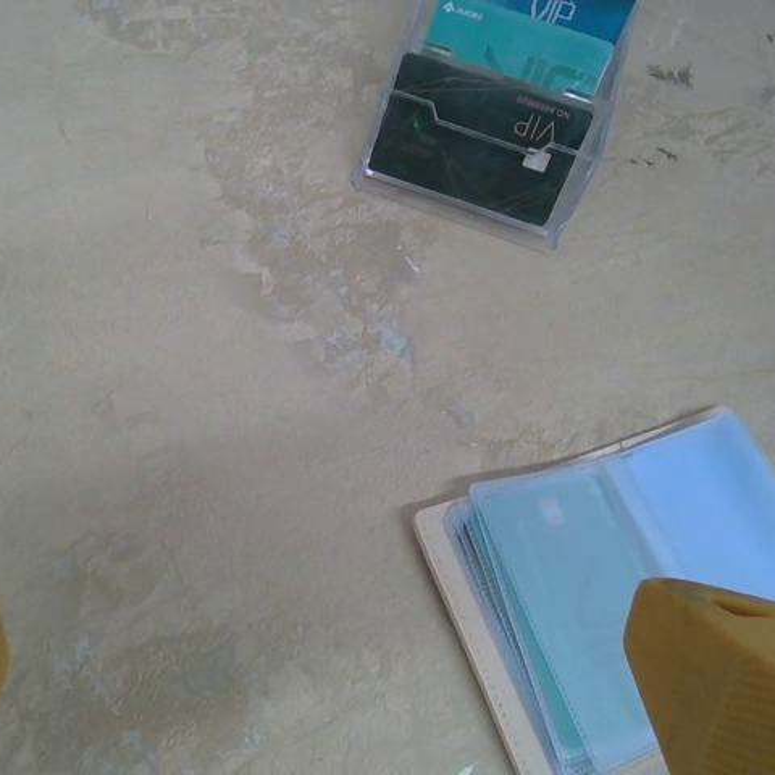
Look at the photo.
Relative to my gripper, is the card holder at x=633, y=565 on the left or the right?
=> Right
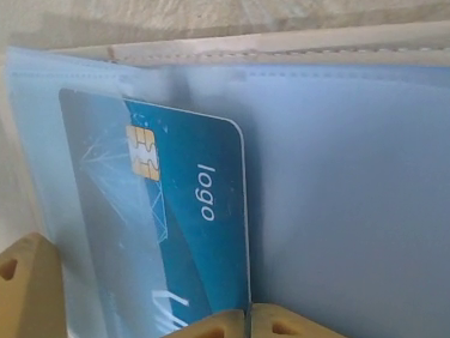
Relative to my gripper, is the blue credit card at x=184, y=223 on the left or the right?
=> Left
